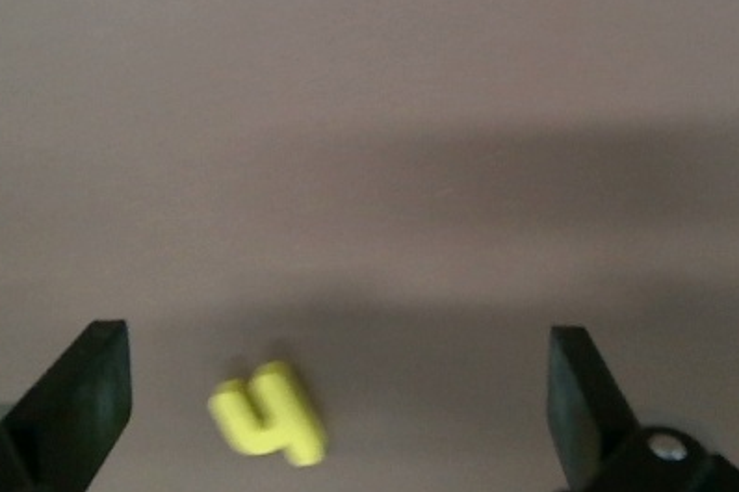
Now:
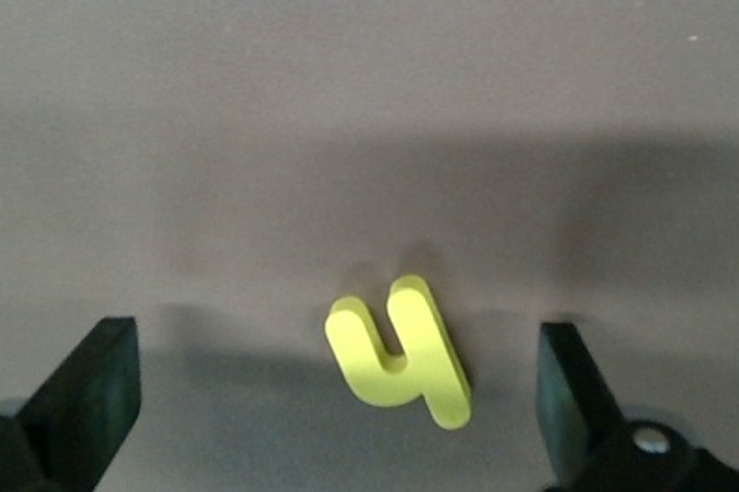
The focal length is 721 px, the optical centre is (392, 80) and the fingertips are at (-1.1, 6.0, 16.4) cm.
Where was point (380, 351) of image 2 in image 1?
[251, 417]
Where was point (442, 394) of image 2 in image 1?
[298, 442]
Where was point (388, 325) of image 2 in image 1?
[258, 399]
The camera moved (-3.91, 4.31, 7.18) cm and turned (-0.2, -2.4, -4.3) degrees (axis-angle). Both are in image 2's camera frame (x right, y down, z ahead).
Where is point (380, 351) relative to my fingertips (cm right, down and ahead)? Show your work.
In image 1: (251, 417)
Lens distortion: small
Corrected for the turn = (251, 417) rotated by (0.2, 2.4, 4.3) degrees = (258, 401)
Parallax in x = 258 - 380 = -122 px
Pixels from centre = 258 - 392 = -134 px
Depth = (focal length · move right - pixels from centre · move ahead) / parallax = (721 · (-3.91) - (-134) · 7.18) / (-122) = (-2819.11 - (-962.12)) / (-122) = -1856.99 / (-122) = 15.2 cm
Right of the camera = (x - centre x) · depth / focal length = (380 - 392) · 15.2 / 721 = -0.3 cm
Down from the camera = (y - centre y) · depth / focal length = (351 - 80) · 15.2 / 721 = 5.7 cm
Offset = (right, down, depth) - fingertips = (-0.3, 5.7, 15.2) - (-1.1, 6.0, 16.4) = (0.8, -0.3, -1.2) cm
Between the fingers? yes
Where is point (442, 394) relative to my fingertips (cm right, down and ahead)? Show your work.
In image 1: (298, 442)
Lens distortion: small
Corrected for the turn = (298, 442) rotated by (0.2, 2.4, 4.3) degrees = (302, 430)
Parallax in x = 302 - 442 = -140 px
Pixels from centre = 302 - 392 = -90 px
Depth = (focal length · move right - pixels from centre · move ahead) / parallax = (721 · (-3.91) - (-90) · 7.18) / (-140) = (-2819.11 - (-646.2)) / (-140) = -2172.91 / (-140) = 15.5 cm
Right of the camera = (x - centre x) · depth / focal length = (442 - 392) · 15.5 / 721 = 1.1 cm
Down from the camera = (y - centre y) · depth / focal length = (394 - 80) · 15.5 / 721 = 6.8 cm
Offset = (right, down, depth) - fingertips = (1.1, 6.8, 15.5) - (-1.1, 6.0, 16.4) = (2.2, 0.8, -0.9) cm
Between the fingers? maybe
